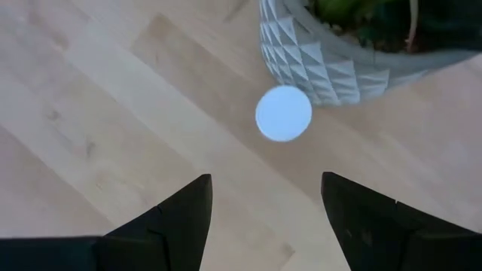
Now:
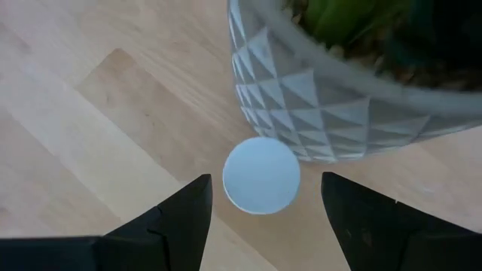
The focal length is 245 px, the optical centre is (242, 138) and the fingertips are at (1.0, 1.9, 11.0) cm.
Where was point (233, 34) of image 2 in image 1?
[266, 12]
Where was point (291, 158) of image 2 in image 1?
[305, 100]
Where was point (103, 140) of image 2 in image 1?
[157, 92]
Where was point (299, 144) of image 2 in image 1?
[312, 90]
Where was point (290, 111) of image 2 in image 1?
[305, 66]
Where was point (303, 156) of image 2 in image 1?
[315, 99]
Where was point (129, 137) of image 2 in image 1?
[177, 89]
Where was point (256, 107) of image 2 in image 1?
[279, 63]
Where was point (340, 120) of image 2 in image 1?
[338, 72]
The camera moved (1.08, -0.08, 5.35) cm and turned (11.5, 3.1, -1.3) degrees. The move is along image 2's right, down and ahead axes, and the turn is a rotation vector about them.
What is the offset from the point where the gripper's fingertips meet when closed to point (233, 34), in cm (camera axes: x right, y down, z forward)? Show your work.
In image 1: (266, 12)
Lens distortion: small
Corrected for the turn = (266, 12) rotated by (-11.5, -3.1, 1.3) degrees = (253, 70)
Disparity in y = 70 - 34 = 36 px
Pixels from centre = 70 - 138 = -68 px
Depth = (focal length * move down - pixels from centre * move ahead) / disparity = (245 * (-0.08) - (-68) * 5.35) / 36 = (-19.6 - (-363.8)) / 36 = 344.2 / 36 = 9.6 cm
Right of the camera = (x - centre x) * depth / focal length = (233 - 242) * 9.6 / 245 = -0.4 cm
Down from the camera = (y - centre y) * depth / focal length = (34 - 138) * 9.6 / 245 = -4.1 cm
Offset = (right, down, depth) - fingertips = (-0.4, -4.1, 9.6) - (1.0, 1.9, 11.0) = (-1.4, -6.0, -1.4) cm
Between the fingers? no
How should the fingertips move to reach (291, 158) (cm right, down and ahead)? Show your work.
In image 1: (305, 100)
Lens distortion: small
Corrected for the turn = (305, 100) rotated by (-11.5, -3.1, 1.3) degrees = (291, 151)
Disparity in y = 151 - 158 = -7 px, too small to triangulate
Estimated depth ≈ 11.4 cm
Right of the camera = (x - centre x) * depth / focal length = (291 - 242) * 11.4 / 245 = 2.3 cm
Down from the camera = (y - centre y) * depth / focal length = (158 - 138) * 11.4 / 245 = 0.9 cm
Offset = (right, down, depth) - fingertips = (2.3, 0.9, 11.4) - (1.0, 1.9, 11.0) = (1.3, -1.0, 0.4) cm
Between the fingers? maybe
